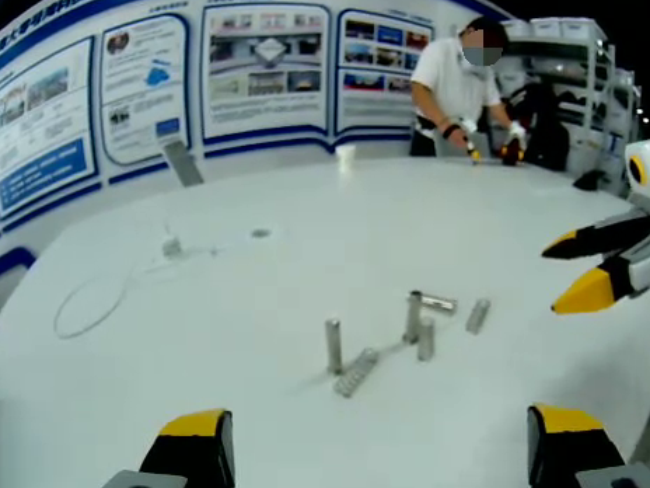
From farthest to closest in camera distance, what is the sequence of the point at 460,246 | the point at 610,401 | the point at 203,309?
1. the point at 460,246
2. the point at 203,309
3. the point at 610,401

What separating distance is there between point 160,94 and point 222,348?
2.101 meters

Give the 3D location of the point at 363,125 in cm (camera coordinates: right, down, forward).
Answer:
(29.8, -101.9, 239.3)

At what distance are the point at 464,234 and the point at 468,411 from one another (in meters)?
0.381

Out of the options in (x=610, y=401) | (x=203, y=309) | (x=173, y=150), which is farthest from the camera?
(x=173, y=150)

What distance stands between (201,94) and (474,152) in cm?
179.5

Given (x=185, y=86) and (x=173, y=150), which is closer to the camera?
(x=173, y=150)

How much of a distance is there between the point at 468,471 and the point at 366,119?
8.384ft

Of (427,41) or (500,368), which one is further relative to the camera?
(427,41)

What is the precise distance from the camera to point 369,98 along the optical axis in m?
2.296

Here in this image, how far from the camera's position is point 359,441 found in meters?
0.187

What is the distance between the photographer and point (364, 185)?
0.833 m

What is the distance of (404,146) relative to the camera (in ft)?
8.641

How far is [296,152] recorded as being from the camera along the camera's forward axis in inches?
89.65

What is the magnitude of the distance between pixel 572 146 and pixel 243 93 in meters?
2.537

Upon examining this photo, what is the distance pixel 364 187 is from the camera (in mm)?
821

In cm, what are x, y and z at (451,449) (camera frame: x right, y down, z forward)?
(8.9, 15.3, 16.7)

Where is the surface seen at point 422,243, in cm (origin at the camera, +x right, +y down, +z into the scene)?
(16.4, -0.3, 48.5)

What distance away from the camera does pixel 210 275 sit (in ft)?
1.389

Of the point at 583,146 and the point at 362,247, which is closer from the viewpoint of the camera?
the point at 362,247

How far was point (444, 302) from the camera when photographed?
0.320 meters

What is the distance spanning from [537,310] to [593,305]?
20.6 centimetres

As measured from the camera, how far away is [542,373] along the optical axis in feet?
0.693
